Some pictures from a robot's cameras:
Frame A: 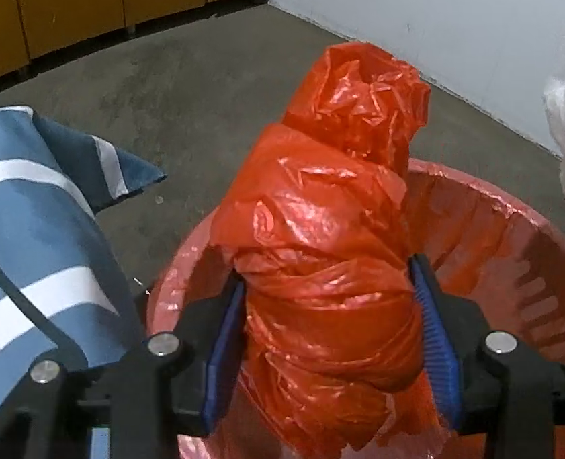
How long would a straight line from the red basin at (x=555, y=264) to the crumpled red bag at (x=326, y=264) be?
0.249 metres.

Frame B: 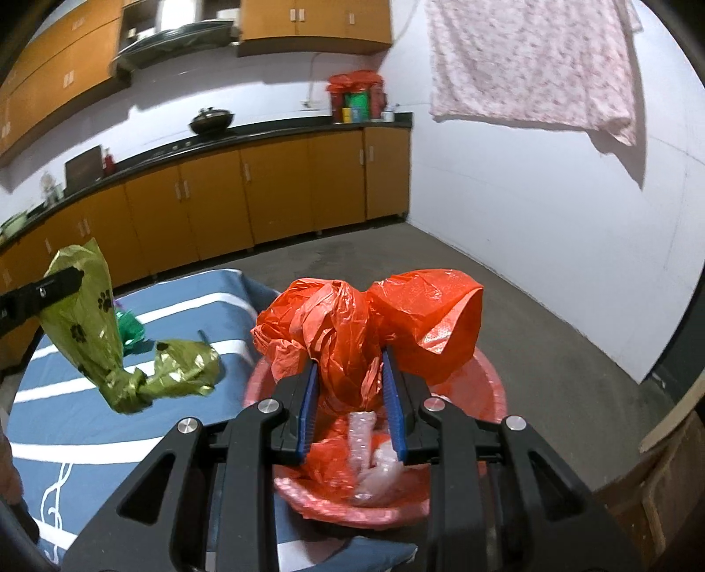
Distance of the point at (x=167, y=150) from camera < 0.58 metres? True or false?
False.

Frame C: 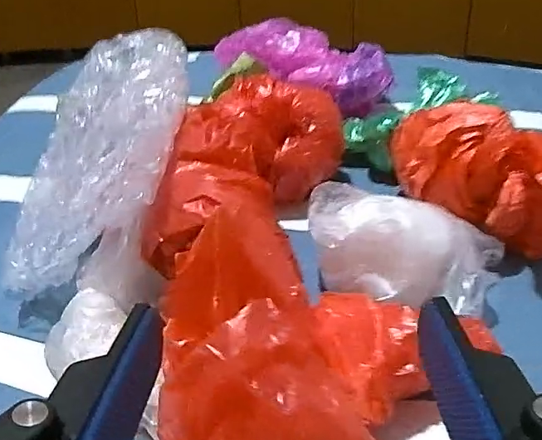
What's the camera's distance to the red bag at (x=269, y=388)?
0.129 metres.

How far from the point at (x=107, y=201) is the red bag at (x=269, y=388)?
0.126 metres.

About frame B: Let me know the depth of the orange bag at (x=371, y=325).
0.107 metres.

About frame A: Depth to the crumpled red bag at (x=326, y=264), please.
0.087 metres.

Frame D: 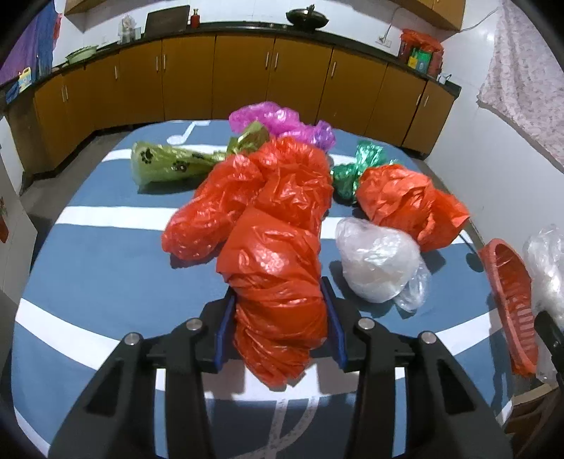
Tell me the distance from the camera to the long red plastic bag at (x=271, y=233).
0.092 metres.

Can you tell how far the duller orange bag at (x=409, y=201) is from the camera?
0.162 metres.

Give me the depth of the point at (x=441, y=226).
0.158 metres.

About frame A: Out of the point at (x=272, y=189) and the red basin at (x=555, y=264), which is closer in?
The point at (x=272, y=189).

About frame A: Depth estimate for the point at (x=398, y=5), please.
1.293 metres.

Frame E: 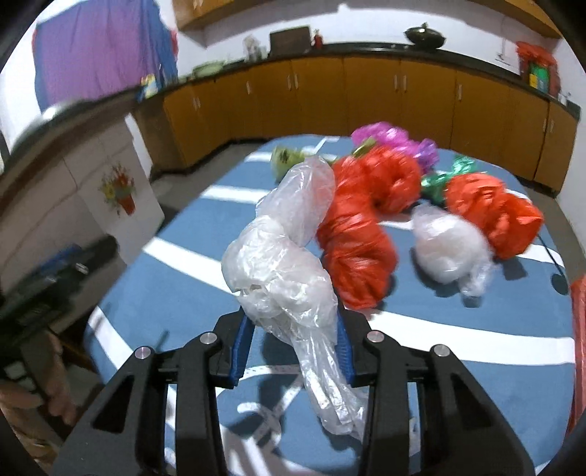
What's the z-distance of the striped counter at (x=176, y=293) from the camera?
0.205 metres.

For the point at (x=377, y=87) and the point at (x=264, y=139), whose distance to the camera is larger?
The point at (x=264, y=139).

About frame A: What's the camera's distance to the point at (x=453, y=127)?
1.191 metres.

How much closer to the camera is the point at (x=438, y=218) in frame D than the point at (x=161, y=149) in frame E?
1.462 metres.

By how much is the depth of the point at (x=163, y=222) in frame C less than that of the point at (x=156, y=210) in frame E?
0.756 metres.

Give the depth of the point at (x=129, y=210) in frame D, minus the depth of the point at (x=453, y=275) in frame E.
0.041 metres.

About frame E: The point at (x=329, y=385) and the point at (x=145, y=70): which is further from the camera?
The point at (x=145, y=70).

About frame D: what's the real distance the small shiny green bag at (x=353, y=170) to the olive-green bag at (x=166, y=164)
0.197 metres.

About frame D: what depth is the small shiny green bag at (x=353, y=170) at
0.222 metres.

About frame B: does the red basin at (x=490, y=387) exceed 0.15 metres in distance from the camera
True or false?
True.

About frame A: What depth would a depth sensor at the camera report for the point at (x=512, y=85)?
1.122 metres.

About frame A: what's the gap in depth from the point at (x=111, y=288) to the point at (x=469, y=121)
0.979 metres.

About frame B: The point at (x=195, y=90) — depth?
1.383 metres.

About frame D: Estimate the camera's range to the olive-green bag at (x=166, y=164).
0.190 metres.

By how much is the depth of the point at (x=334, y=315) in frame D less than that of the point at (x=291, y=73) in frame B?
1.535 metres.

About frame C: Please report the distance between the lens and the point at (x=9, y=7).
1.731 metres.

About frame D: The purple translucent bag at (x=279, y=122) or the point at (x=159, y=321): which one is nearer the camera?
The point at (x=159, y=321).

